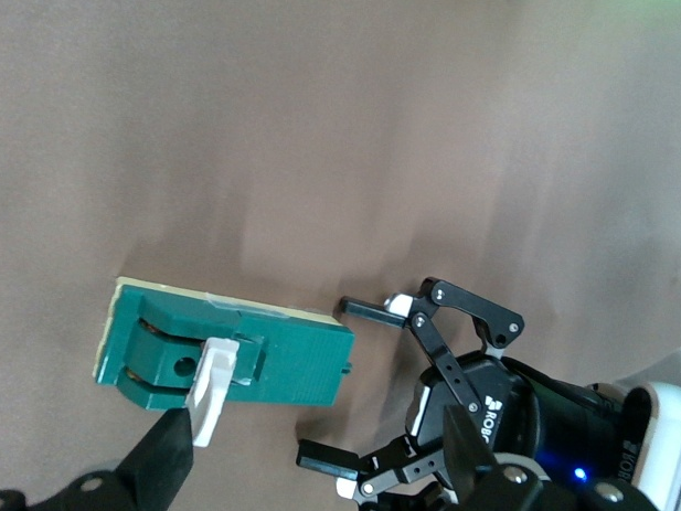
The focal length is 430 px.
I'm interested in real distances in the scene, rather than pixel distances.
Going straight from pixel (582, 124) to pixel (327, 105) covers 22.4cm.
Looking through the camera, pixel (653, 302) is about 43.8cm away.
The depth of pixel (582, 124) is 33.3cm.
